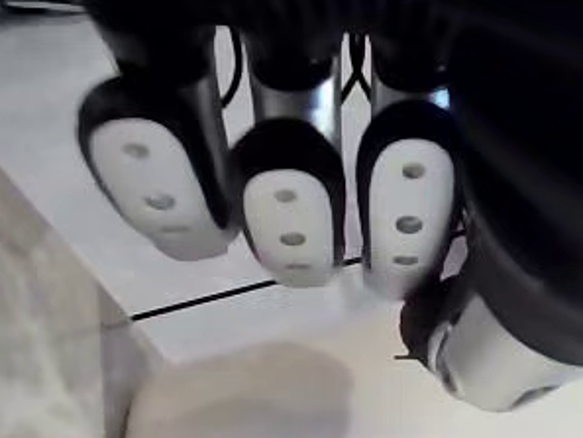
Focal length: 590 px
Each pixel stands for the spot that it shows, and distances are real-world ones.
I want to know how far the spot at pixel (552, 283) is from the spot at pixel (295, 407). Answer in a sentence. The Euclidean distance from the spot at pixel (552, 283) to the spot at pixel (295, 407) measures 8.6cm.
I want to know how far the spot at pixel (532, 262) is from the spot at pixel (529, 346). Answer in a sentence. The Euclidean distance from the spot at pixel (532, 262) to the spot at pixel (529, 346) measures 1.9cm.
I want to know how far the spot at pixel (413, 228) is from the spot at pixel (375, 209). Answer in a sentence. The Euclidean distance from the spot at pixel (413, 228) to the spot at pixel (375, 209) measures 0.8cm.
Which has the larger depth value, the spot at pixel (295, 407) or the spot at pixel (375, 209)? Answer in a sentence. Between the spot at pixel (295, 407) and the spot at pixel (375, 209), the one lying at greater depth is the spot at pixel (295, 407).
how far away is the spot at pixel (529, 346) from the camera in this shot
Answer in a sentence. The spot at pixel (529, 346) lies at roughly 8.8cm from the camera.
